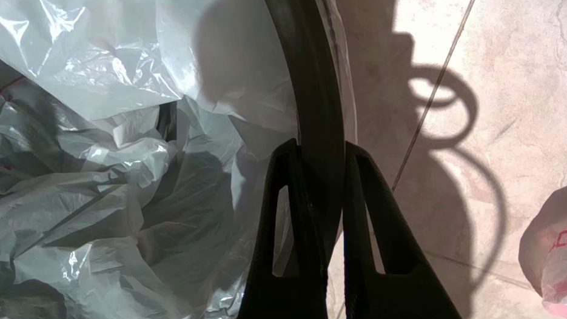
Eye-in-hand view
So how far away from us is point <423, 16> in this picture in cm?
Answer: Estimated at 32 cm.
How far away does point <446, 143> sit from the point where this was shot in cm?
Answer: 36 cm.
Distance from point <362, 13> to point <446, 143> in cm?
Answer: About 14 cm, straight-line.
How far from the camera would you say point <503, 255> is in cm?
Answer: That's 39 cm.
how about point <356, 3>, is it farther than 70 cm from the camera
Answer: no
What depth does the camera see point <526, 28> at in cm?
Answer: Looks like 31 cm.
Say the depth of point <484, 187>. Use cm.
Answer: Point <484, 187> sits about 37 cm away.
